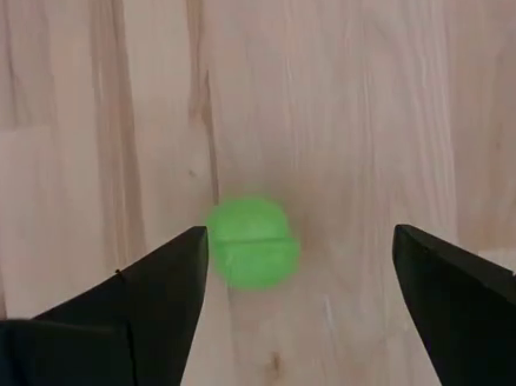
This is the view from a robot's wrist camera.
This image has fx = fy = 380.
how far ahead along the gripper direction is the green ball seen at <251, 241>
Use cm.
Along the gripper's pointing direction, the green ball seen at <251, 241> lies ahead of the fingertips by 7.1 cm.
How should I move — left/right, up/down — so the gripper aims at the green ball seen at <251, 241>? Use cm.
The planar move that aligns the end effector with the green ball seen at <251, 241> is 1.6 cm left and 4.2 cm down.
